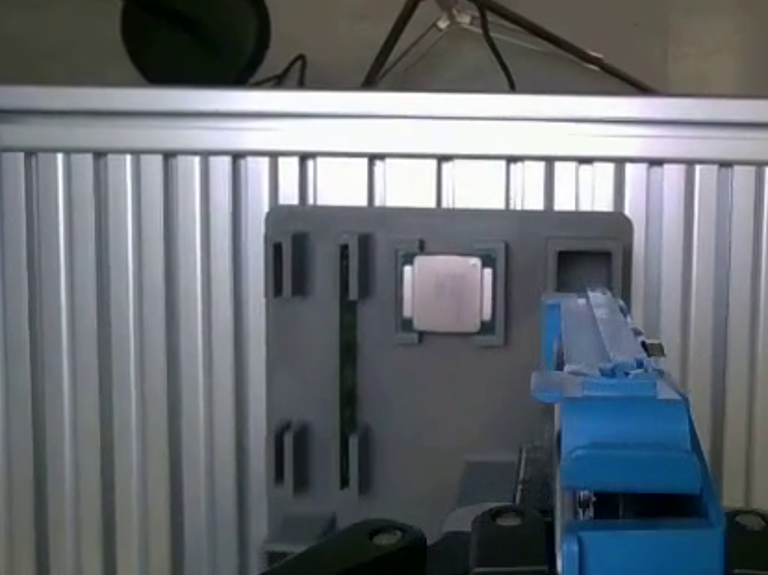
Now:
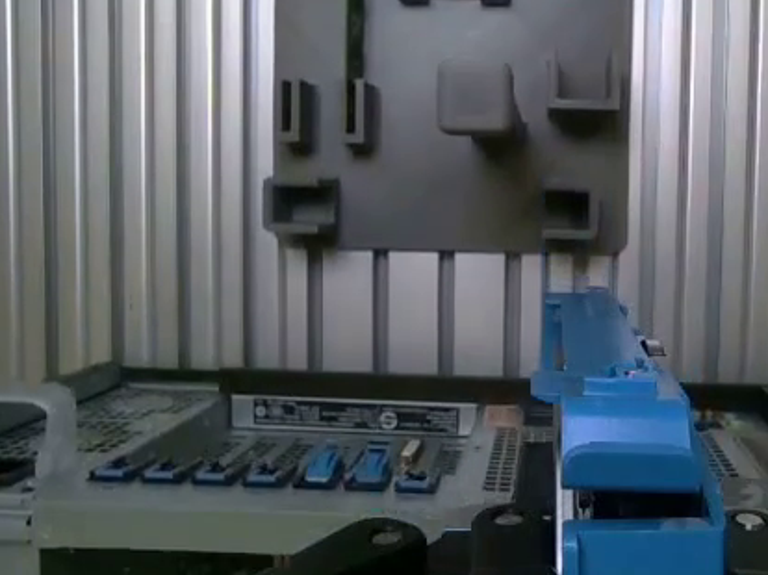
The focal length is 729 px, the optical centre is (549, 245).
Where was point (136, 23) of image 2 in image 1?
[126, 355]
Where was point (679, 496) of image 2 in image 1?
on the gripper
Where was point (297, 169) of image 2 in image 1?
[292, 505]
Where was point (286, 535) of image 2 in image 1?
out of view
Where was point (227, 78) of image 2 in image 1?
[219, 411]
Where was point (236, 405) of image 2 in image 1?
out of view
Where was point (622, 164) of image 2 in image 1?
hidden
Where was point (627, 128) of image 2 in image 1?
hidden
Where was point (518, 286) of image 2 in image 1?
out of view
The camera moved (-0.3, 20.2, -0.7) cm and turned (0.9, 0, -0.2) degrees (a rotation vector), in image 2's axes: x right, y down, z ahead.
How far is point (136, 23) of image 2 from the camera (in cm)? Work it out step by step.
Same point in image 1: (126, 355)
Lens distortion: small
Without the rotation = (126, 355) rotated by (-0.9, 0, 0.2) degrees = (125, 365)
Disparity in y = 365 - 23 = 342 px
Pixels from centre = 365 - 245 = 120 px
Depth = (focal length * move down - pixels from centre * move ahead) / disparity = (729 * 20.2 - 120 * (-0.7)) / 342 = (14725.8 - (-84)) / 342 = 14809.8 / 342 = 43.3 cm
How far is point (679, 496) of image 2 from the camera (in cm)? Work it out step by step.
Same point in image 1: it moves with the camera, so can't triangulate
Estimated depth ~ 10.0 cm
